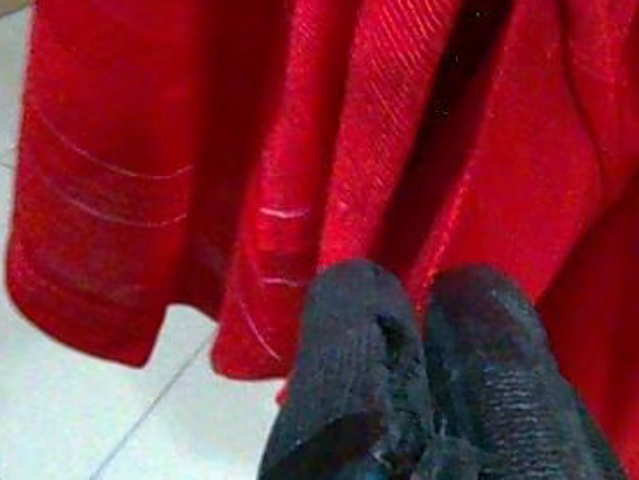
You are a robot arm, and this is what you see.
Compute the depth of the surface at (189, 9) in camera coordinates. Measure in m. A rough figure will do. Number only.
0.15
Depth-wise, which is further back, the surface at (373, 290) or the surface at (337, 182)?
surface at (337, 182)
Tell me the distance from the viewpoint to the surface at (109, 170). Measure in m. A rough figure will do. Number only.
0.18
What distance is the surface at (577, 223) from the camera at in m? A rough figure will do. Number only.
0.13
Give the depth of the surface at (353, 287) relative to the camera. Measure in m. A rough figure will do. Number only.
0.08
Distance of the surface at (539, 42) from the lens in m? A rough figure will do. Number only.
0.10
